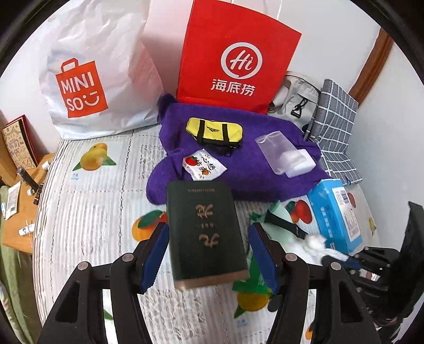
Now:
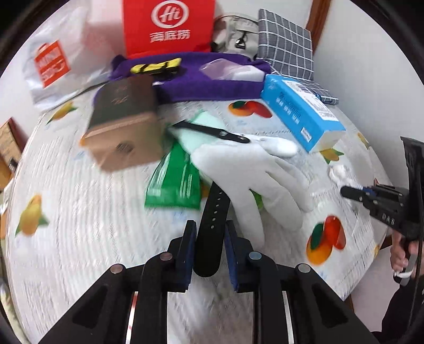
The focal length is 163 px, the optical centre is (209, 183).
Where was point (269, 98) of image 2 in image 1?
[315, 201]
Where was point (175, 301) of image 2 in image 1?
out of view
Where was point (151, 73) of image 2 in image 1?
[211, 142]
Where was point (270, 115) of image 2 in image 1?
[311, 219]
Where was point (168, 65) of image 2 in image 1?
[230, 137]
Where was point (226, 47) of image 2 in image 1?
[281, 110]
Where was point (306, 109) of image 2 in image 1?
[342, 231]
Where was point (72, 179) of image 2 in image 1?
hidden
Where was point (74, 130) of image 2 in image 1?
[119, 207]
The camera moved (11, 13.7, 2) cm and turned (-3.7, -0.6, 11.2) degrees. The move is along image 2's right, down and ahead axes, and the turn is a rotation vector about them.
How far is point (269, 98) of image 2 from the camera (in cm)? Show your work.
Same point in image 1: (315, 201)
Lens distortion: too large to triangulate
Depth by eye ≈ 26.4 cm
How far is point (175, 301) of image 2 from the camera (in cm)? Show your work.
Same point in image 1: out of view, so can't triangulate
Depth by eye ≈ 11.3 cm
